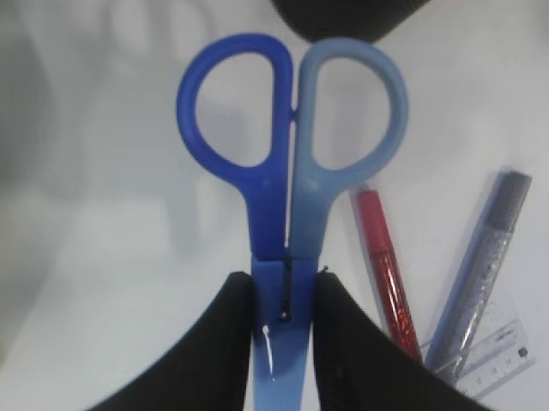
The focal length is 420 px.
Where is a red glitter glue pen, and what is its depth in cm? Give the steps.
Pixel: (374, 230)
Edges: (375, 280), (398, 273)
Apparent size = √((398 − 375)² + (280 − 273)²) = 24 px
True size ≈ 1.3 cm
Depth = focal length × true size ÷ apparent size = 420 × 1.3 ÷ 24 = 22.8 cm
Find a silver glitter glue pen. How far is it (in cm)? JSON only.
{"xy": [455, 334], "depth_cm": 24.0}
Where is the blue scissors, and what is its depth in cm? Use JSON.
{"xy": [285, 270], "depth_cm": 10.9}
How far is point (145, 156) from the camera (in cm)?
21.8
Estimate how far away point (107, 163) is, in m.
0.217
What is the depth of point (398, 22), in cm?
19.9
